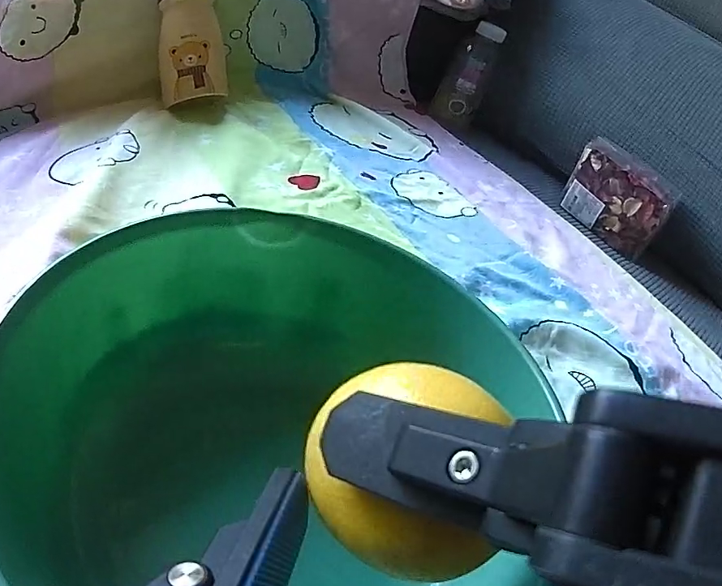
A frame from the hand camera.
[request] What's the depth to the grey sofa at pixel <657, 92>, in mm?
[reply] Close to 535 millimeters.
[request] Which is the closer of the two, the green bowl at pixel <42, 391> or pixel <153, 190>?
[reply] The green bowl at pixel <42, 391> is nearer the lens.
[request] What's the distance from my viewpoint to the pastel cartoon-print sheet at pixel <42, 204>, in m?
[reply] It's about 0.305 meters away.
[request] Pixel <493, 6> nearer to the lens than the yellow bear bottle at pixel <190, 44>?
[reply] No.
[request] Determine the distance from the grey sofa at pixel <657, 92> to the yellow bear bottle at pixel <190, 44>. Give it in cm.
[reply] It's about 56.0 centimeters.
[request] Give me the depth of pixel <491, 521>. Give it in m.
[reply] Somewhere near 0.062 meters.
